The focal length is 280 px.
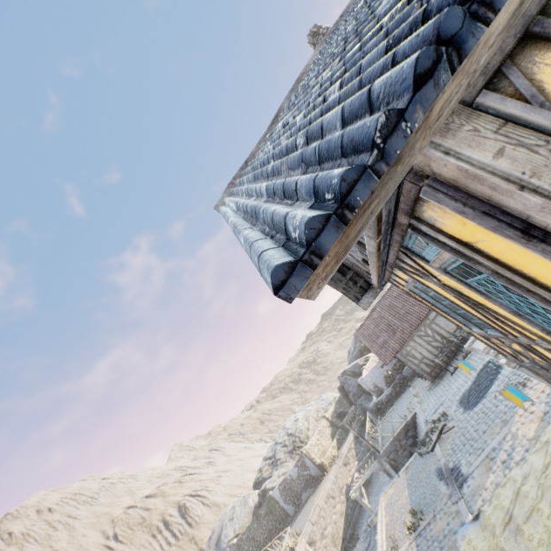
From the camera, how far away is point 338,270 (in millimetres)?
6674

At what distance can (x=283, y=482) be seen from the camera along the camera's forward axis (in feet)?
100

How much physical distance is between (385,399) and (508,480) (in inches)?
963

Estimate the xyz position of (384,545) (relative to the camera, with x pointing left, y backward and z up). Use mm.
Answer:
(-4409, -11277, -10889)

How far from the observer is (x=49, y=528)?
210ft

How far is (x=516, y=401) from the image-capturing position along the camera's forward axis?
5679 mm

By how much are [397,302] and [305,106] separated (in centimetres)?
2150

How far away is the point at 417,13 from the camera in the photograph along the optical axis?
1091mm

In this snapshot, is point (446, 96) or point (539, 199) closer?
point (446, 96)

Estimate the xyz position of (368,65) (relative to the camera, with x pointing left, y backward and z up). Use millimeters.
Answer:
(-474, -1432, 1080)

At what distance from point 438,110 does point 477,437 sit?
1378cm

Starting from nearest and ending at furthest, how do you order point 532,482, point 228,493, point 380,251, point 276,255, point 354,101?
point 276,255
point 354,101
point 380,251
point 532,482
point 228,493

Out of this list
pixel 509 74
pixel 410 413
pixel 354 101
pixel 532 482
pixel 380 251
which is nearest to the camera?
pixel 354 101

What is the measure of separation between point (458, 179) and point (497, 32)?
0.60m

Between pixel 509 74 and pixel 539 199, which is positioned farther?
pixel 509 74

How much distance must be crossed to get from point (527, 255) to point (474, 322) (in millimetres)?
3589

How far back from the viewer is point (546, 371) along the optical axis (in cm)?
432

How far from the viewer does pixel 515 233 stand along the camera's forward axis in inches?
57.1

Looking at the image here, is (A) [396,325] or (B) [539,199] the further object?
(A) [396,325]

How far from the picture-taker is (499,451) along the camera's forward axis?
916cm

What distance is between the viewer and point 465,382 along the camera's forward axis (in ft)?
48.2

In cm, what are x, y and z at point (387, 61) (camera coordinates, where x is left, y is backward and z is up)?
(-44, -111, 85)

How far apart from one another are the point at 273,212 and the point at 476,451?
13356 millimetres
